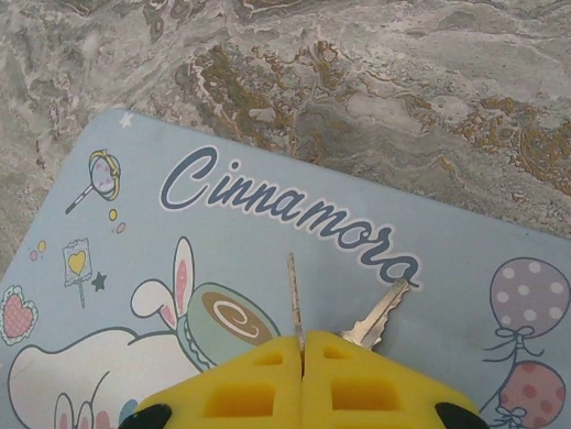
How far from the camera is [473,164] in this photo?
17.7 centimetres

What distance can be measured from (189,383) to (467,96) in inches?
6.68

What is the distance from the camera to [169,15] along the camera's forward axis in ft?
0.908

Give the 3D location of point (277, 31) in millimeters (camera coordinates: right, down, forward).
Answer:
(-4, -104, 239)

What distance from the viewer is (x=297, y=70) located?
225 mm

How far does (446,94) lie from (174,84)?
15.6 cm

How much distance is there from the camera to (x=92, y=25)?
0.304 metres

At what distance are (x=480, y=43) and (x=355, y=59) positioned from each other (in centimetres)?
5.9

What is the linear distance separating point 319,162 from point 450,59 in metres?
0.078

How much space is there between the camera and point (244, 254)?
0.384 ft

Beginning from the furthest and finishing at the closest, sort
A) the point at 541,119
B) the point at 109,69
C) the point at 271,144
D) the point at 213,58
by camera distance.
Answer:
the point at 109,69 > the point at 213,58 > the point at 271,144 > the point at 541,119

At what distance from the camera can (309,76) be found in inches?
8.71

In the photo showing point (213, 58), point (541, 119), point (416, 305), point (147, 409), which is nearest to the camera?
point (147, 409)

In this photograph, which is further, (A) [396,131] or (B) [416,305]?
(A) [396,131]

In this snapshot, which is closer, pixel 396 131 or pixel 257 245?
pixel 257 245

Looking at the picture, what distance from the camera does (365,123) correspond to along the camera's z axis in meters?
0.201

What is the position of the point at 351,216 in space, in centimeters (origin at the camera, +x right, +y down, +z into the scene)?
(1.7, 0.0, 10.8)

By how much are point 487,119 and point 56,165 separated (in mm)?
249

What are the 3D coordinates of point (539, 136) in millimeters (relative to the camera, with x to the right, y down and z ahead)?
(104, -32, 170)

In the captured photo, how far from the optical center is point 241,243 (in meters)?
0.119

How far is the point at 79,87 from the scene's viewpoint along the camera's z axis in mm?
288

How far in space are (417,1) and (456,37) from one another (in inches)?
1.23

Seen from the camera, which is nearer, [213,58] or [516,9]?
[516,9]
